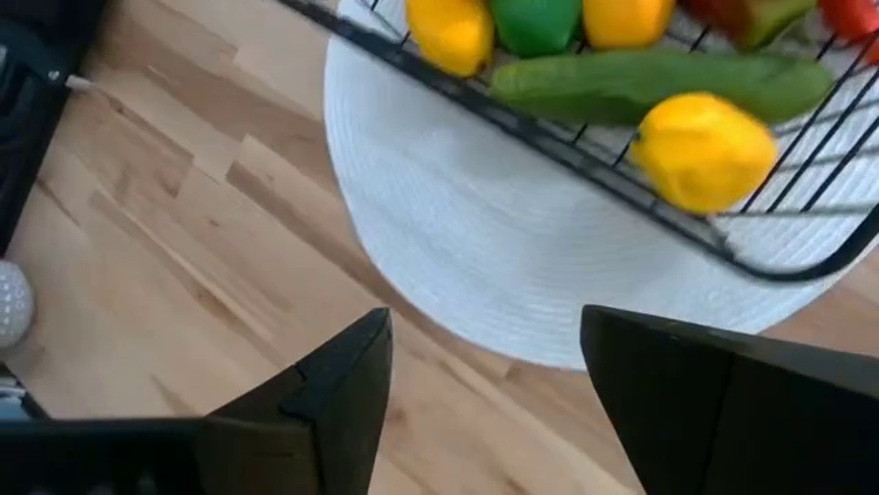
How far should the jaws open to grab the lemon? roughly 59 mm
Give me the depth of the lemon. The lemon sits about 195 mm away.
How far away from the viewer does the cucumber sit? Maybe 231 mm.
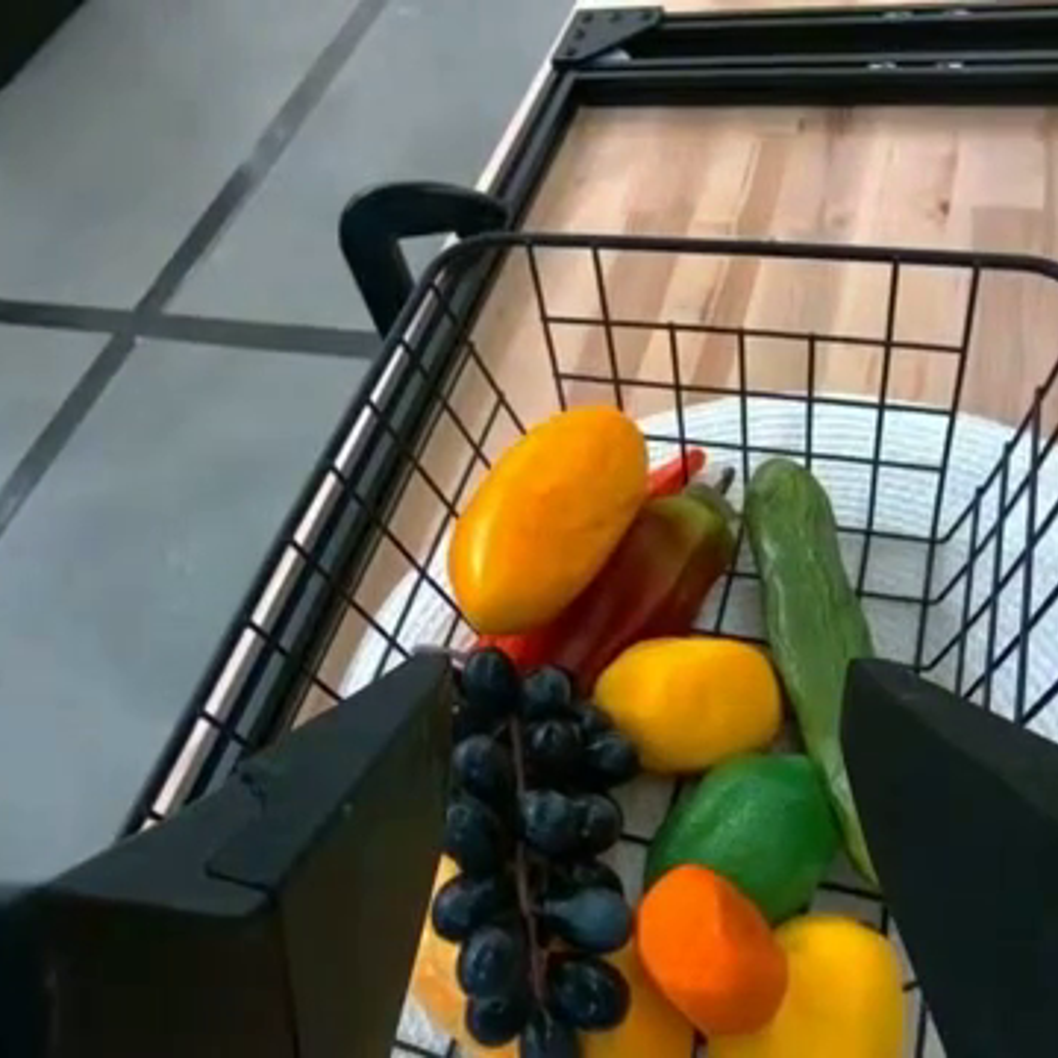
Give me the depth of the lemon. The lemon sits about 313 mm away.
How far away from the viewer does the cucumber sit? Maybe 330 mm.
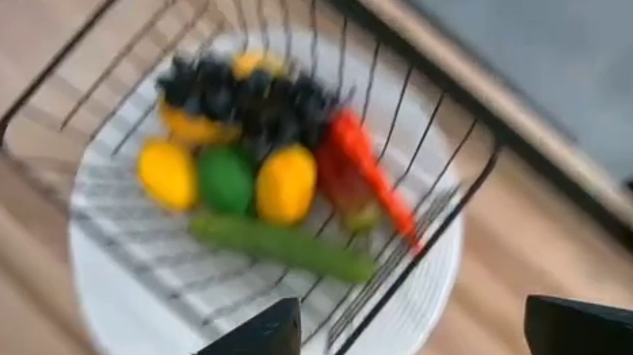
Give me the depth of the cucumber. The cucumber sits about 372 mm away.
